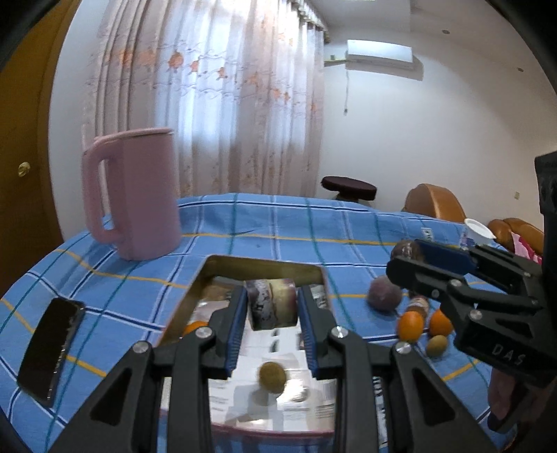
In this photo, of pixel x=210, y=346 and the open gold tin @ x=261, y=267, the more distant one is the open gold tin @ x=261, y=267.
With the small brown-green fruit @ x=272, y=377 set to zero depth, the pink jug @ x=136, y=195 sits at 12.3 centimetres.
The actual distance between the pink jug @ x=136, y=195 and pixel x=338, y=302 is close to 33.1 centimetres.
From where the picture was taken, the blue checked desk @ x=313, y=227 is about 42.6 centimetres away.
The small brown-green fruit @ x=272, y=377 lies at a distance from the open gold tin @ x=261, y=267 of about 14.3 centimetres.
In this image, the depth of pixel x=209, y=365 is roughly 6.5 centimetres.
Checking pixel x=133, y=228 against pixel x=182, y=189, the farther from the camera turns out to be pixel x=182, y=189.
